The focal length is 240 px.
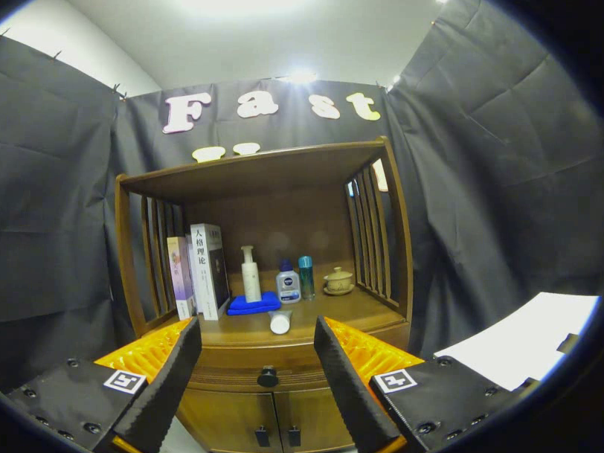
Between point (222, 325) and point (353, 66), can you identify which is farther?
point (353, 66)

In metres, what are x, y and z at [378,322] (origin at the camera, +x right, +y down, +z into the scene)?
(0.155, 0.211, 0.426)

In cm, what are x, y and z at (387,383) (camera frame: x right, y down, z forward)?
(3.4, 6.4, 6.6)

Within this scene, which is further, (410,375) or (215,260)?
(215,260)

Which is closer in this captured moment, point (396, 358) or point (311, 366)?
point (396, 358)

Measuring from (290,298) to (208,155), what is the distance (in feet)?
3.463

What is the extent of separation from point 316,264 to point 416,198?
897 mm

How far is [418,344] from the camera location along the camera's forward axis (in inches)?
41.66

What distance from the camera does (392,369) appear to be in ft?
0.269

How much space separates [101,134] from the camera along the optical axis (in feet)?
3.049

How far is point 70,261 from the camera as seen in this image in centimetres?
62.0

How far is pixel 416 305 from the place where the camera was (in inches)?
46.84

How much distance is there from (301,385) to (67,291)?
35.78 inches

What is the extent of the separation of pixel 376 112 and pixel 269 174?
4.955 ft

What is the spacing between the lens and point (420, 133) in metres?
1.404

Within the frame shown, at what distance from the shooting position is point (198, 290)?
0.546 m

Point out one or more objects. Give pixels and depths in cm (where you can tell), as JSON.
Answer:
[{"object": "pump bottle", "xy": [250, 274], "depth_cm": 63.6}, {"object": "countertop", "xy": [256, 329], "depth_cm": 45.7}, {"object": "lidded cup", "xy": [338, 281], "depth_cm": 65.5}, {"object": "cabinet", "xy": [264, 407]}]

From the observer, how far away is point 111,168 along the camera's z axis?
954 millimetres
